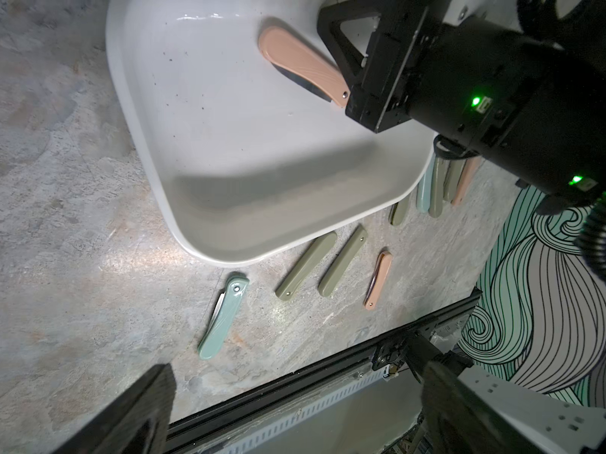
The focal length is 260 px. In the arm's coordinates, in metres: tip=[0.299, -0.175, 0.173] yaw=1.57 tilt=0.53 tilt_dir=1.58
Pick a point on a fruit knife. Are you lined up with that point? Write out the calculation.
Fruit knife: pixel (298, 59)
Where the gripper would land: (199, 216)
Gap right in the picture ≈ 0.091 m
Gap up in the picture ≈ 0.112 m
Picture right, in the arm's axes = (cos(yaw), sin(yaw)) = (cos(1.57), sin(1.57)) = (0.001, 1.000)
Picture up, in the arm's axes = (-sin(yaw), cos(yaw)) = (-1.000, 0.001)
Move = gap right × picture right + gap up × picture up = 0.091 × (0.001, 1.000) + 0.112 × (-1.000, 0.001) = (-0.112, 0.091) m
New position = tip + move = (0.299, -0.175) + (-0.112, 0.091) = (0.187, -0.084) m
Length of the move = √((-0.112)² + 0.091²) = 0.144 m
Lined up (within 0.02 m)? 0.144 ≥ 0.02, so no
